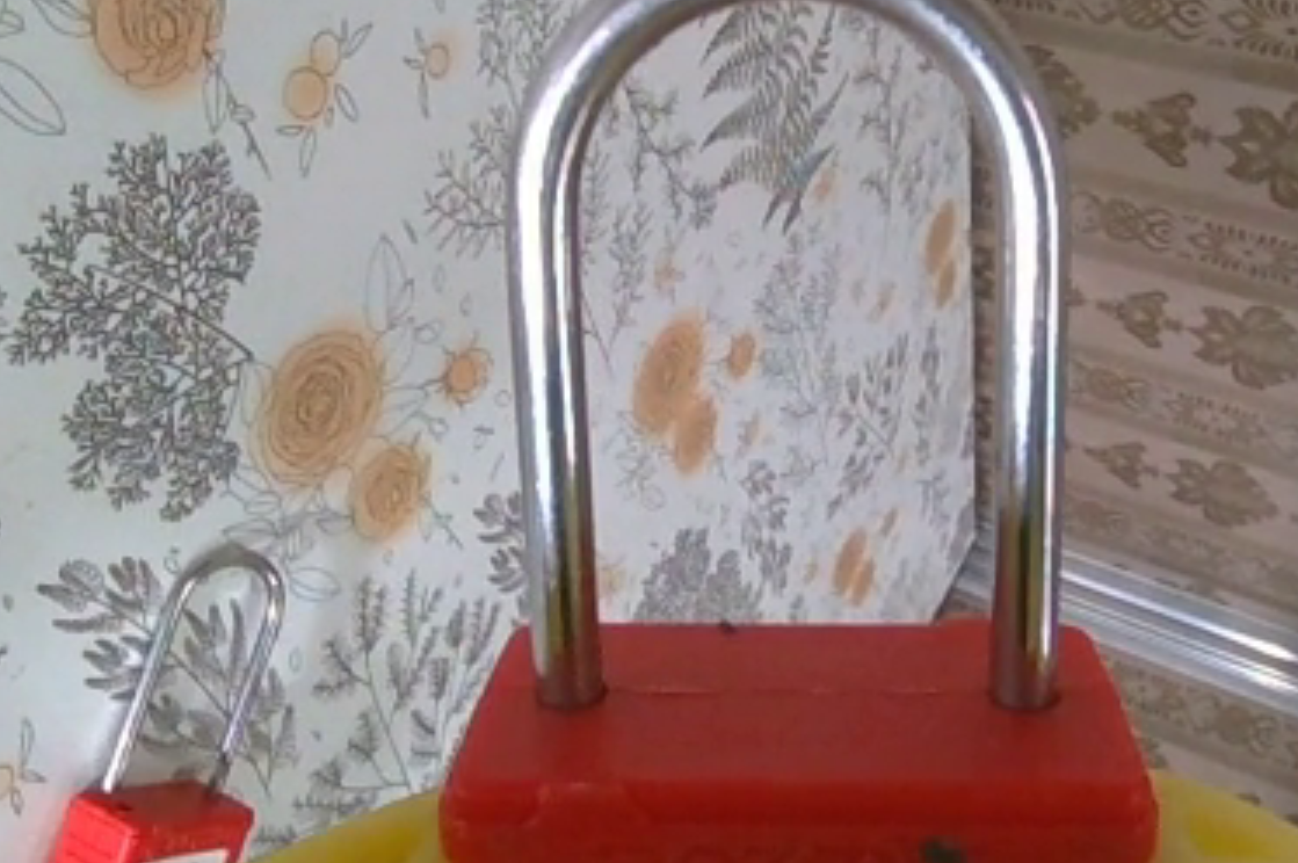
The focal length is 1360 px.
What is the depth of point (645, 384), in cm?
47.1
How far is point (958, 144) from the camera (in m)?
0.695
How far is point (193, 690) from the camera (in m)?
0.317
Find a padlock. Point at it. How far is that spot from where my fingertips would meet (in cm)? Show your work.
Where the fingertips would meet: at (810, 860), depth ≈ 9.4 cm
Padlock: at (140, 847), depth ≈ 28.8 cm
Forward = object depth - fingertip depth = 28.8 - 9.4 = 19.4 cm
Right of the fingertips ≈ -14.0 cm
Down from the fingertips ≈ 6.9 cm
Total distance = sqrt(forward^2 + right^2 + down^2) = sqrt(19.4^2 + (-14.0)^2 + 6.9^2) = 24.9 cm
